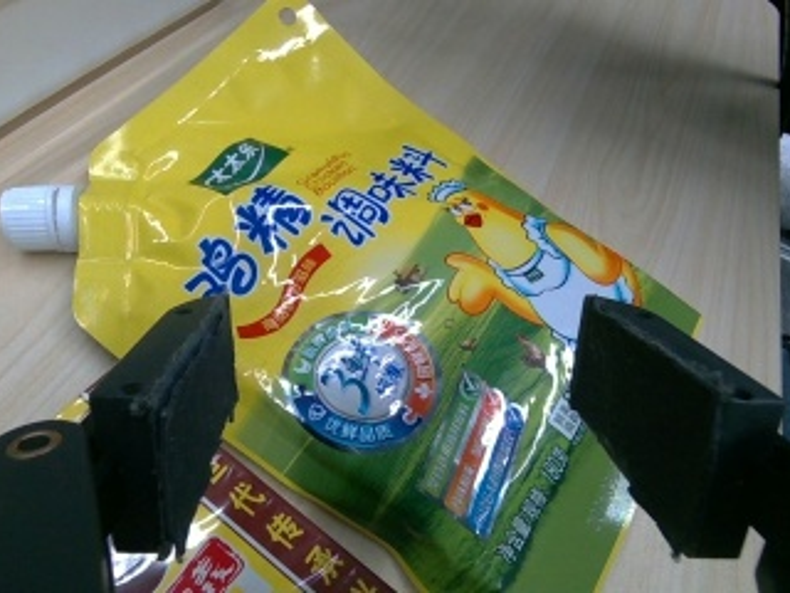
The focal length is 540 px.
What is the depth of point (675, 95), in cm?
29.4
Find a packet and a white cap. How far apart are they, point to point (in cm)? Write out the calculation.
Packet: pixel (287, 193), depth ≈ 17.6 cm
White cap: pixel (40, 206), depth ≈ 15.9 cm
Gap in the image plane ≈ 7.2 cm
Depth gap = 17.6 − 15.9 = 1.7 cm
Total distance = √(gap in the image plane² + depth gap²) = √(7.2² + 1.7²) = 7.4 cm
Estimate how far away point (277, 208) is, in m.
0.17
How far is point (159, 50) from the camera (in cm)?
23.9
